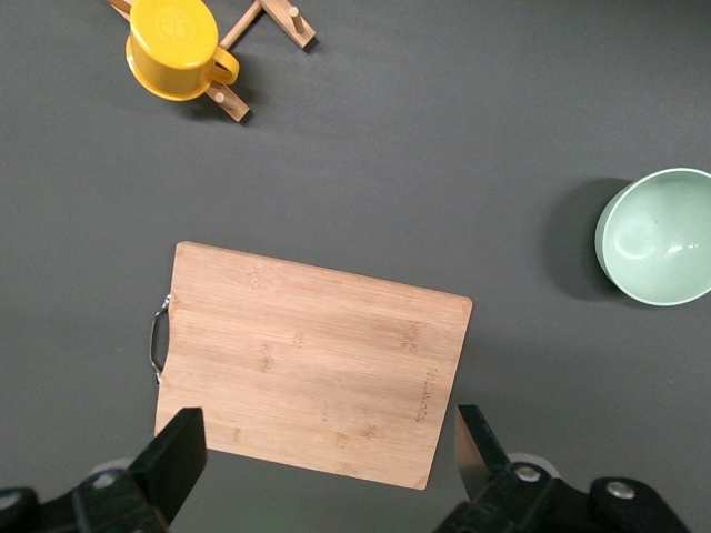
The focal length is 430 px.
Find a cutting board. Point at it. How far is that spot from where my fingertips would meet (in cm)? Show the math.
Where the fingertips would meet: pixel (331, 433), depth ≈ 16.4 cm
Cutting board: pixel (317, 369), depth ≈ 49.6 cm
Ahead = object depth - fingertip depth = 49.6 - 16.4 = 33.2 cm
Right of the fingertips ≈ -3.8 cm
Down from the fingertips ≈ 5.0 cm
Total distance = √(ahead² + right² + down²) = √(33.2² + (-3.8)² + 5.0²) = 33.8 cm
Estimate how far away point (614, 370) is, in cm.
49.9
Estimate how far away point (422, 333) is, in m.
0.484
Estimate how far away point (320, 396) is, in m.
0.502
